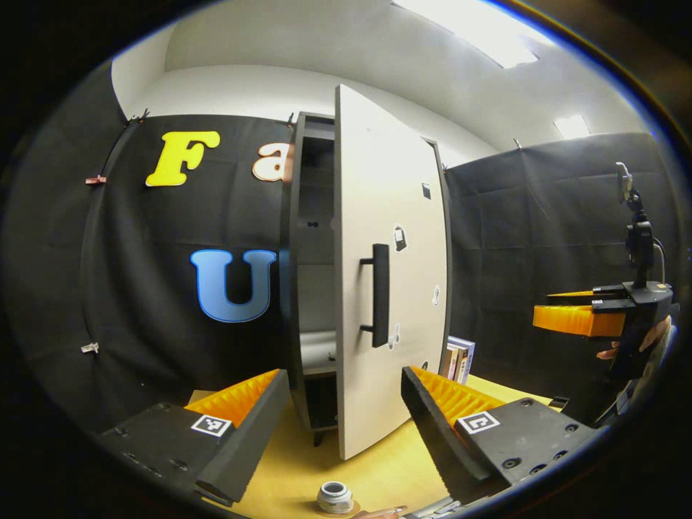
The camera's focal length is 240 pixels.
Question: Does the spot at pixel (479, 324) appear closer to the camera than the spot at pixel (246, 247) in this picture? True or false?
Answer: false

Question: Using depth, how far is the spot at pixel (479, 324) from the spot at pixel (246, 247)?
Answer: 56 in

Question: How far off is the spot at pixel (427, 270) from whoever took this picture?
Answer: 17 in

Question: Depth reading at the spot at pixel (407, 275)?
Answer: 15 in

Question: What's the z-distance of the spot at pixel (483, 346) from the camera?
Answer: 48 in

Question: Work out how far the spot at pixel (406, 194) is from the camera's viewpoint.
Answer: 15 in

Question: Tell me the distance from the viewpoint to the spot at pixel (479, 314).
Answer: 51 in

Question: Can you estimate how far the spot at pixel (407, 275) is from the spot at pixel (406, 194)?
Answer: 6 in

